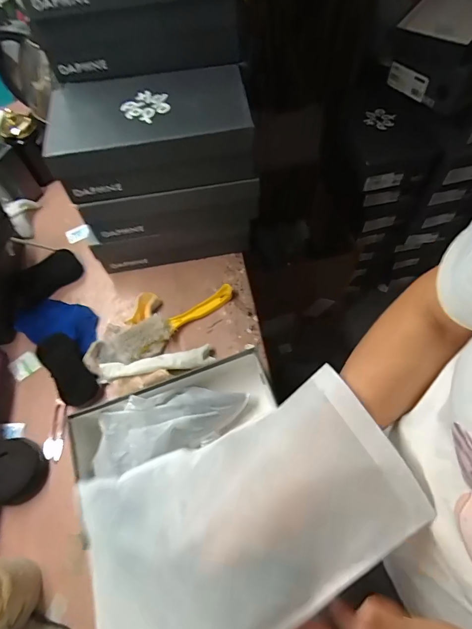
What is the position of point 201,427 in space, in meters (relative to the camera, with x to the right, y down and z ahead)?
(-0.052, 0.169, 0.588)

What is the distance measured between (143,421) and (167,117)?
0.44m

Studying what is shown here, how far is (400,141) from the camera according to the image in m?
1.00

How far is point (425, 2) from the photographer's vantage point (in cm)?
91.7

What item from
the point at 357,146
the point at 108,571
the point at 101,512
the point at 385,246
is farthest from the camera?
the point at 385,246

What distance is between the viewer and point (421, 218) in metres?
1.17

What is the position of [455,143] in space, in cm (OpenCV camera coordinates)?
(54.4, -42.5, 97.3)

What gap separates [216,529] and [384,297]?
1.37 metres

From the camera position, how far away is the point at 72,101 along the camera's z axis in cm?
60.2

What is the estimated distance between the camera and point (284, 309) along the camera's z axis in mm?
1396

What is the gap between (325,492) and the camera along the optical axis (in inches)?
12.93

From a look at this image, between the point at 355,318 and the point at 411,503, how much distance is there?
110.8 centimetres

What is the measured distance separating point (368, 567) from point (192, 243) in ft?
1.89

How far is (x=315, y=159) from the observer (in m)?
1.14

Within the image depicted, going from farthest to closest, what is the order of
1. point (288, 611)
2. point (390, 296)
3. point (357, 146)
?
1. point (390, 296)
2. point (357, 146)
3. point (288, 611)

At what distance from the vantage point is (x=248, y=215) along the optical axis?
0.71 metres

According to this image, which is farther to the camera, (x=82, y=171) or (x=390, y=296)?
(x=390, y=296)

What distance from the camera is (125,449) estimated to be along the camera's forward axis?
562mm

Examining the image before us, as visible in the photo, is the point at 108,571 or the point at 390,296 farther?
the point at 390,296

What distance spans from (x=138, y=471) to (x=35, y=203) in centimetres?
67.3

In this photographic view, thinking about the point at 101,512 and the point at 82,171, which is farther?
the point at 82,171

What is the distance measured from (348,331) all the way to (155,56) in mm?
1062

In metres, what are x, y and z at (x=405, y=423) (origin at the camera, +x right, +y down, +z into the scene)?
(0.159, 0.102, 0.368)
